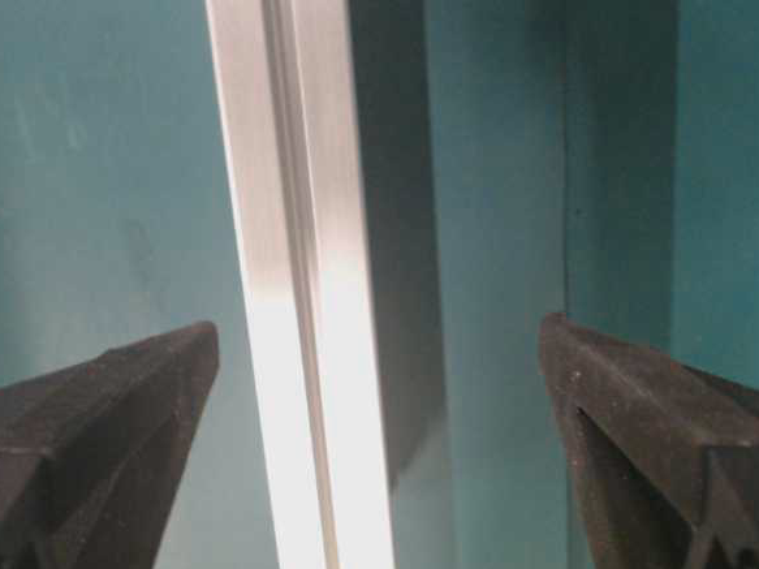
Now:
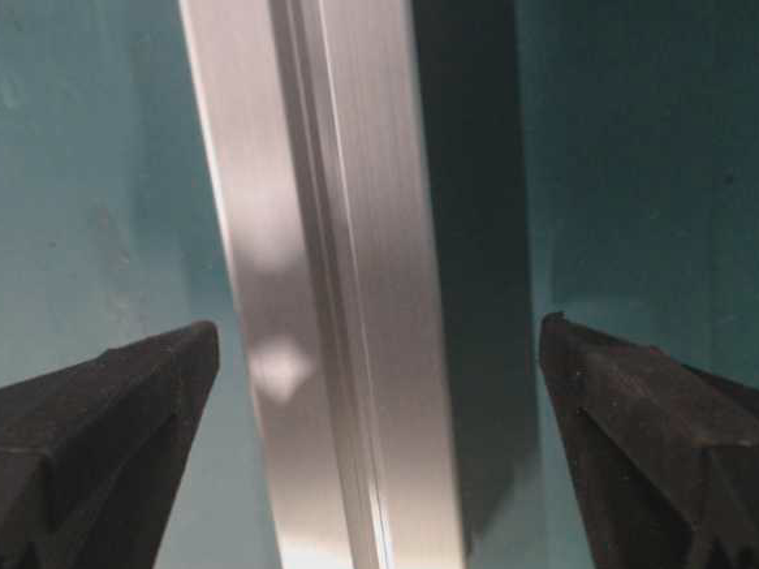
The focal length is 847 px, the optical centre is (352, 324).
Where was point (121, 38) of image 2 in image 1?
[157, 101]
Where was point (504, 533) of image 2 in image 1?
[420, 471]
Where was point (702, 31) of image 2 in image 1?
[556, 114]
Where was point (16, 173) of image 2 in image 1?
[73, 193]
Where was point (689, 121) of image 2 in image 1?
[548, 174]
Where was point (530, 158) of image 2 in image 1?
[440, 195]
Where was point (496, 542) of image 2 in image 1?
[414, 478]
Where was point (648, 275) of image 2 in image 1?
[523, 280]
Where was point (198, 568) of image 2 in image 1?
[189, 497]
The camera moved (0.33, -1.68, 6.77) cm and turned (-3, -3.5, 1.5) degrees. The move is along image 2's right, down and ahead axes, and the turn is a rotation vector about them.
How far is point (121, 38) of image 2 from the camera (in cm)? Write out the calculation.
Same point in image 1: (157, 101)
Lens distortion: small
Corrected for the turn = (157, 101) rotated by (3, 3.5, -1.5) degrees = (202, 61)
Parallax in x = 202 - 121 = 81 px
Pixels from centre = 202 - 352 = -150 px
Depth = (focal length · move right - pixels from centre · move ahead) / parallax = (847 · 0.33 - (-150) · 6.77) / 81 = (279.51 - (-1015.5)) / 81 = 1295.01 / 81 = 16.0 cm
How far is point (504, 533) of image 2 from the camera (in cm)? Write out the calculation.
Same point in image 1: (420, 471)
Lens distortion: small
Corrected for the turn = (420, 471) rotated by (3, 3.5, -1.5) degrees = (475, 424)
Parallax in y = 424 - 533 = -109 px
Pixels from centre = 424 - 324 = 100 px
Depth = (focal length · move down - pixels from centre · move ahead) / parallax = (847 · (-1.68) - 100 · 6.77) / (-109) = (-1422.96 - 677) / (-109) = -2099.96 / (-109) = 19.3 cm
